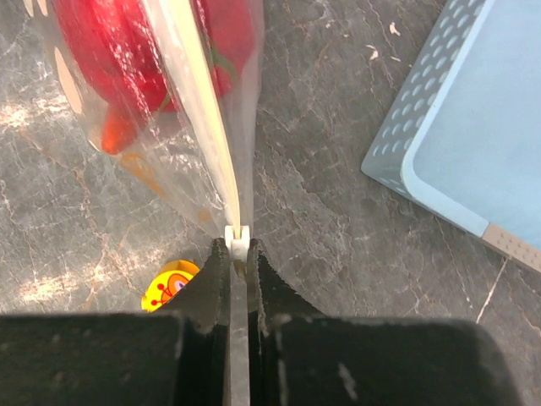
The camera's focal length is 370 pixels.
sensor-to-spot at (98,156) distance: 26 cm
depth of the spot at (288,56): 28 cm
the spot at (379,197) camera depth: 30 cm
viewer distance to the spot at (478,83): 30 cm
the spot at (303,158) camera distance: 28 cm
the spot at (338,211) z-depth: 29 cm
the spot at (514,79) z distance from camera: 30 cm
